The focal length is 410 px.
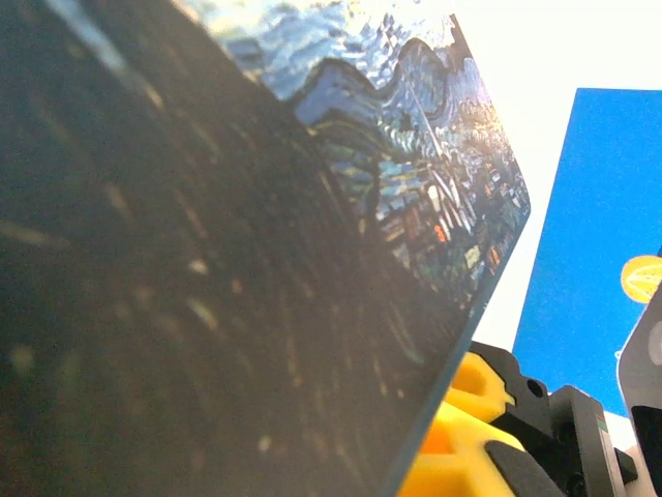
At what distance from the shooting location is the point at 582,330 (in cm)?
55.5

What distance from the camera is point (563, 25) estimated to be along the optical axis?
1.742 ft

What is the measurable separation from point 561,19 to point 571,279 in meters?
0.346

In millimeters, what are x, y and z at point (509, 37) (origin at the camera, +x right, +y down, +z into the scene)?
(247, -291, 559)

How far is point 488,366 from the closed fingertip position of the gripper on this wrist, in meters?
0.060

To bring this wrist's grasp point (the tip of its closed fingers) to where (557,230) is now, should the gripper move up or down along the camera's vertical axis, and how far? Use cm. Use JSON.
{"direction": "up", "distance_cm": 5.9}

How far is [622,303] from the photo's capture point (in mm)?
531

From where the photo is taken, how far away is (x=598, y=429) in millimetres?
122

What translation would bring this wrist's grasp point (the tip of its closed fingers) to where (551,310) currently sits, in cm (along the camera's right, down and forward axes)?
(31.0, 5.3, 47.7)

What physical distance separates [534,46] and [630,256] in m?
0.307

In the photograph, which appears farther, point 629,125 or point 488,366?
point 629,125

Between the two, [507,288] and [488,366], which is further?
[507,288]

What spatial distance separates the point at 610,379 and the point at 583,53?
434mm

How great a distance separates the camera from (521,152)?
1.861 feet

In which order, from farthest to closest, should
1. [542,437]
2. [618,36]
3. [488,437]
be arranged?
[618,36]
[542,437]
[488,437]

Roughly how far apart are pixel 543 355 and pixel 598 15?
45.8cm

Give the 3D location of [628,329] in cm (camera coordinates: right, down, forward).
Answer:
(39.1, 10.8, 53.0)

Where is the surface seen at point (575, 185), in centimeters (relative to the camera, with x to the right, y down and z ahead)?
(32.8, -8.3, 54.2)

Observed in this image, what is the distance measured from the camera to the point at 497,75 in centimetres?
57.1

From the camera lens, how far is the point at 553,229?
0.559 m

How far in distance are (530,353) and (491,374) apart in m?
0.535

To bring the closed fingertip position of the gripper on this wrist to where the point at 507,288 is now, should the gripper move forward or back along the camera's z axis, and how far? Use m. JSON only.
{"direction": "forward", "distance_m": 0.501}

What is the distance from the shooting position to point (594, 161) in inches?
20.86

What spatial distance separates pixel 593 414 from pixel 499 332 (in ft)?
1.692

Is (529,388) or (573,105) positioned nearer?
(529,388)

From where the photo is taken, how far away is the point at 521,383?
0.424ft

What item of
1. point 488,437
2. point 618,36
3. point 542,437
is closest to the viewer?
point 488,437
